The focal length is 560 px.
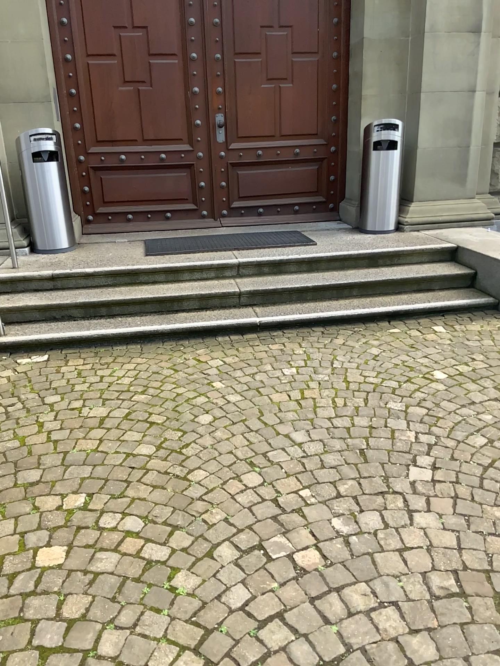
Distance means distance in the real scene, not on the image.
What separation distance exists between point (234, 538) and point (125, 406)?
47.2 inches

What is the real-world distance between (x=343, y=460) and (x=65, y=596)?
1.25 meters

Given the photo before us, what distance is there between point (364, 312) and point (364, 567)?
95.6 inches

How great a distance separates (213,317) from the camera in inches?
160

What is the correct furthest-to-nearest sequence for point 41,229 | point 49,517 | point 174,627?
point 41,229 > point 49,517 > point 174,627

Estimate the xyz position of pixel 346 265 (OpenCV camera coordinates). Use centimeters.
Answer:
(81, -51, 465)

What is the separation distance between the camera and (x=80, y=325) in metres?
3.95

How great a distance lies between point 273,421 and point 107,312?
1.83 meters

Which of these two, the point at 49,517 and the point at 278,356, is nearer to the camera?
the point at 49,517

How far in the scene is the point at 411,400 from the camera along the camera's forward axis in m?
2.96

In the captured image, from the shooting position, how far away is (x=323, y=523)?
6.90 feet

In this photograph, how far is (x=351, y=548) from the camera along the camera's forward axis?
6.45 feet

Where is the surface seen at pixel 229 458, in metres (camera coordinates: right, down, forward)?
(-0.09, 0.60, 2.52)

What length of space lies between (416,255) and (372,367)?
5.42 ft

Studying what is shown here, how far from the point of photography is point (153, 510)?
219 cm

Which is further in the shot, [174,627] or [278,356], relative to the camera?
[278,356]

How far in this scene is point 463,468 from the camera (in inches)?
93.2

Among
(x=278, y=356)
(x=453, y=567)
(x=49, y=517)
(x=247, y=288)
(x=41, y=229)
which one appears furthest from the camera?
(x=41, y=229)

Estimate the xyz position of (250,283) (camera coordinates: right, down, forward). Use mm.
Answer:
(9, -333, 4387)

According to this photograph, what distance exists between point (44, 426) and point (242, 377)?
1.13m

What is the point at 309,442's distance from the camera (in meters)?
2.62

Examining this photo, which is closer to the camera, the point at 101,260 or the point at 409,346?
the point at 409,346

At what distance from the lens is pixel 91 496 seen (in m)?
2.27
